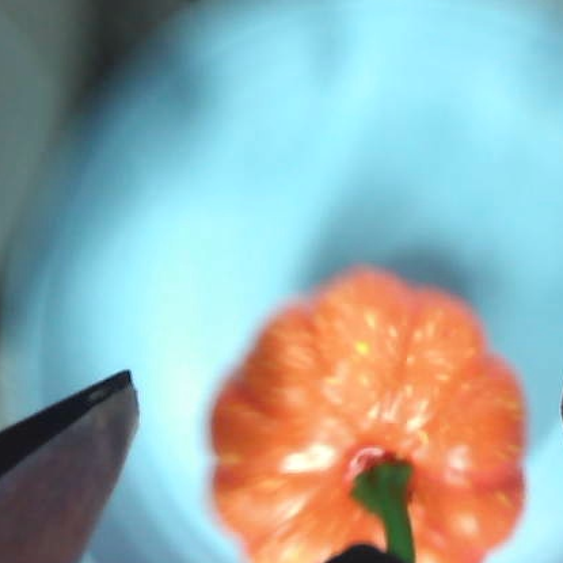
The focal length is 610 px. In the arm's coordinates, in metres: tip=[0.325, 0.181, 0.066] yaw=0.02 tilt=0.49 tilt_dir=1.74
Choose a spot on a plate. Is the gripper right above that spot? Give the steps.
Plate: pixel (451, 189)
Going straight down, the gripper lands at: (352, 387)
Offset right in the picture: about 0.026 m
Offset up in the picture: about 0.056 m
Picture right, in the arm's axes = (cos(yaw), sin(yaw)) = (cos(0.02), sin(0.02)) = (1.000, 0.020)
Picture up, in the arm's axes = (-sin(yaw), cos(yaw)) = (-0.020, 1.000)
Move = offset right * picture right + offset up * picture up = 0.026 * (1.000, 0.020) + 0.056 * (-0.020, 1.000) = (0.025, 0.057) m
Target = tip + move = (0.325, 0.181) + (0.025, 0.057) = (0.350, 0.238) m
Distance to move = sqrt(0.025^2 + 0.057^2) = 0.062 m
Lined up (within 0.02 m)? 0.062 >= 0.02, so no
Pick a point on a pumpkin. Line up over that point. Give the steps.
Pumpkin: pixel (368, 429)
Going straight down, the gripper lands at: (352, 387)
Offset right in the picture: about 0.003 m
Offset up in the picture: about -0.009 m
Picture right, in the arm's axes = (cos(yaw), sin(yaw)) = (cos(0.02), sin(0.02)) = (1.000, 0.020)
Picture up, in the arm's axes = (-sin(yaw), cos(yaw)) = (-0.020, 1.000)
Move = offset right * picture right + offset up * picture up = 0.003 * (1.000, 0.020) + (-0.009) * (-0.020, 1.000) = (0.003, -0.009) m
Target = tip + move = (0.325, 0.181) + (0.003, -0.009) = (0.328, 0.172) m
Distance to move = sqrt(0.003^2 + (-0.009)^2) = 0.009 m
Lined up to begin with (within 0.02 m)? 0.009 < 0.02, so yes
